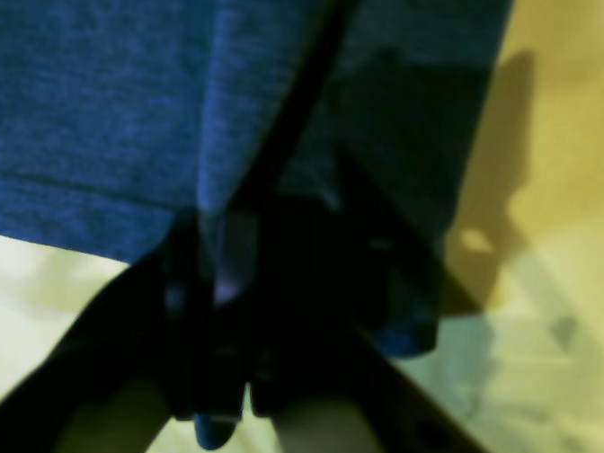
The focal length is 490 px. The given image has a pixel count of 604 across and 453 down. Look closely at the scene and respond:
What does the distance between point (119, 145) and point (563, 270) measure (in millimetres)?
118

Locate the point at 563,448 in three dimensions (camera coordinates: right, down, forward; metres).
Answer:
(0.076, 0.066, 0.155)

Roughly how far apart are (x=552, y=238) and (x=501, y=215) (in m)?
0.014

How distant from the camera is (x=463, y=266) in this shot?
5.13 inches

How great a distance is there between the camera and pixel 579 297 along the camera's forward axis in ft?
0.448

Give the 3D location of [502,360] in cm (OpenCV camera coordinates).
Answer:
(5.5, 3.8, 14.5)

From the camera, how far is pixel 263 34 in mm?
102

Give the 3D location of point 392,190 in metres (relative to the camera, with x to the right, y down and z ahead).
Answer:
(0.019, -0.008, 0.116)

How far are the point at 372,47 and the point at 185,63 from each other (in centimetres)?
4.5

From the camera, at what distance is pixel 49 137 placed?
127 millimetres

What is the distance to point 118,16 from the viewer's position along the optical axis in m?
0.118

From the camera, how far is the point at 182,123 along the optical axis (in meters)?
0.125

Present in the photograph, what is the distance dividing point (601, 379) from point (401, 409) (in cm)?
10.4

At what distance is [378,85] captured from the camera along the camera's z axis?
10.9 cm

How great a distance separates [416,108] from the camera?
0.110m

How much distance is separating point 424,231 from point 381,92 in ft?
0.109

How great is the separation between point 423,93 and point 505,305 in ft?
0.207

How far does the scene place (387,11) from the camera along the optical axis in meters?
0.104
